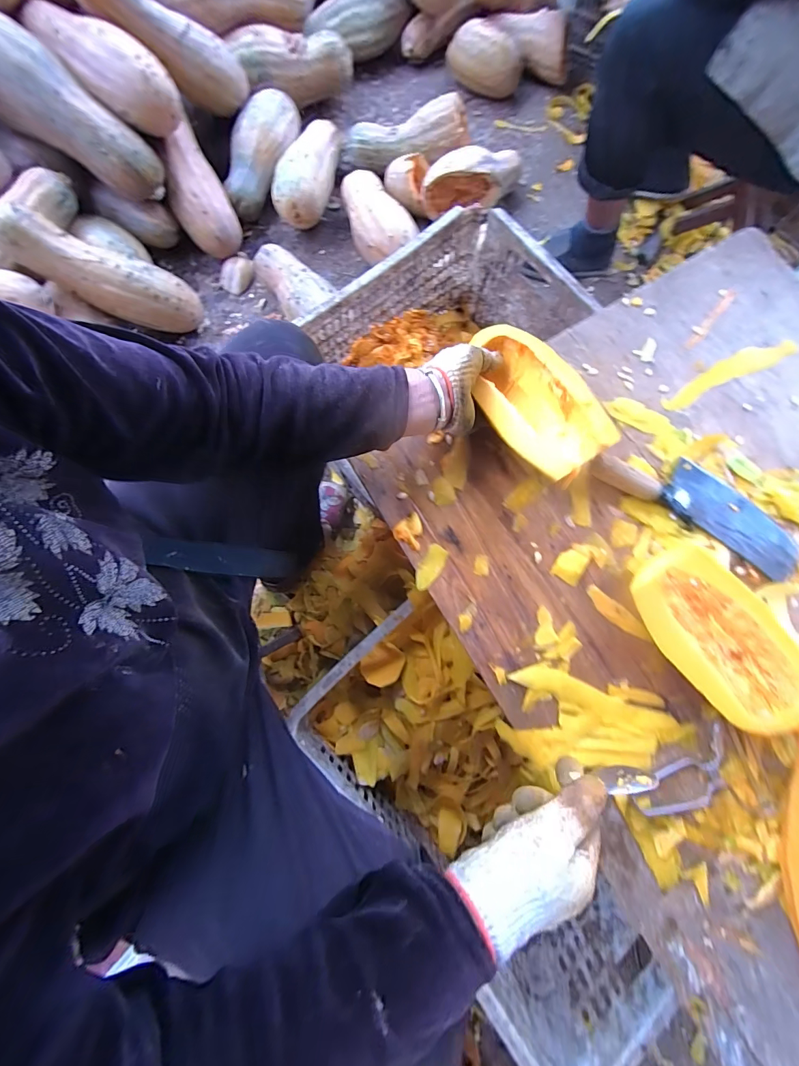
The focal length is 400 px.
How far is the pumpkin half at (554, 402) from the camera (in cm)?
46.4
